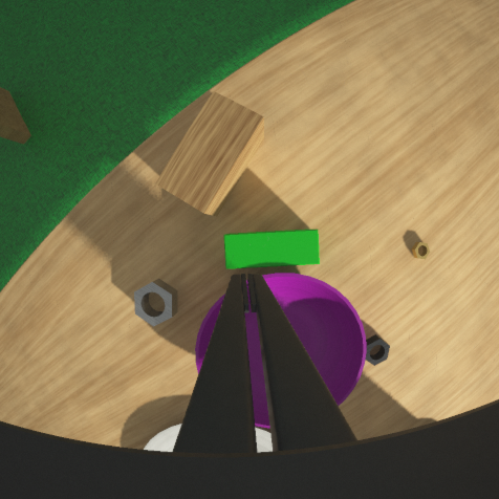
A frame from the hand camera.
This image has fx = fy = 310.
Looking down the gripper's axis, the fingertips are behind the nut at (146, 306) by 114 mm.
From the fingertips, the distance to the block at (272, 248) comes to 104 mm.
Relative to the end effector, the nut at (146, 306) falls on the left.
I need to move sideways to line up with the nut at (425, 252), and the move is 189 mm right.
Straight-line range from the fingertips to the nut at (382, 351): 216 mm.
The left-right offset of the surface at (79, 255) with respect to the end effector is 172 mm left.
